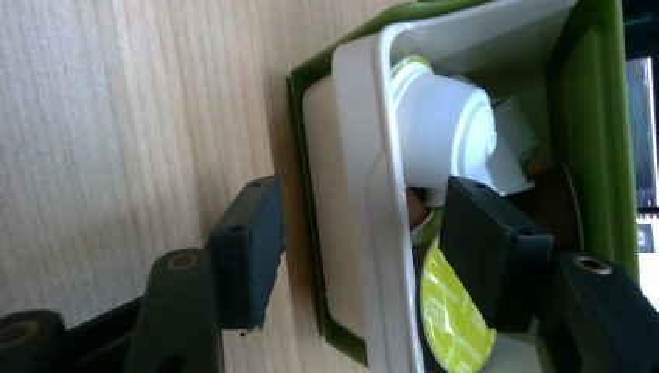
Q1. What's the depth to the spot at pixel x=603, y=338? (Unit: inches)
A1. 1.9in

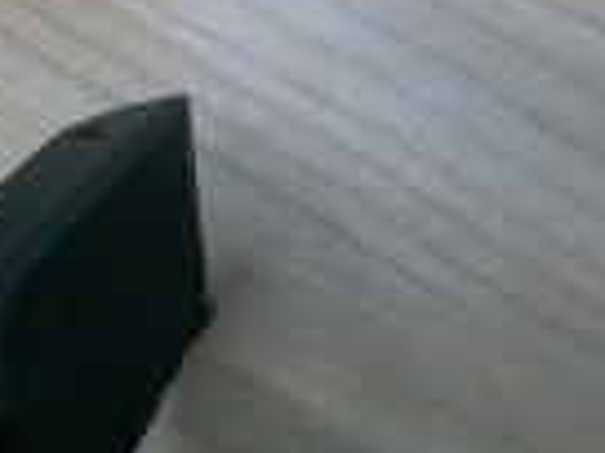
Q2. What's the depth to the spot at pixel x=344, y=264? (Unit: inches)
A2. 4.1in

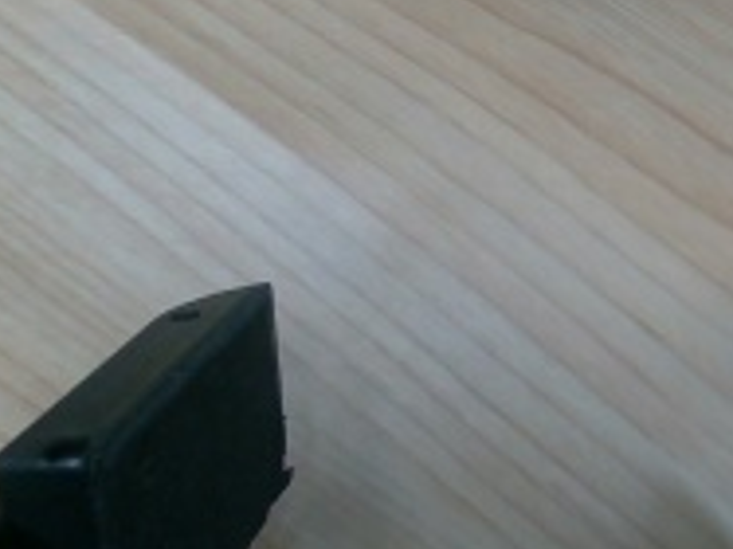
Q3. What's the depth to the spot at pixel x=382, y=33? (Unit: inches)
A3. 5.9in

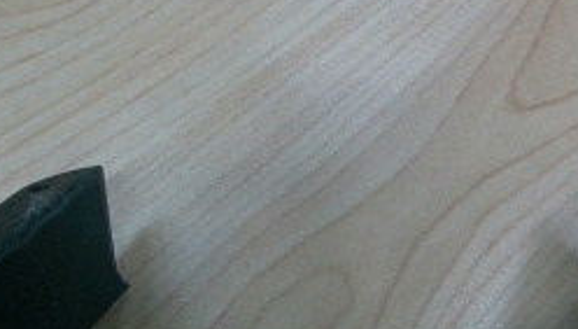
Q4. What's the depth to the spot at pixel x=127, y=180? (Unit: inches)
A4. 4.0in

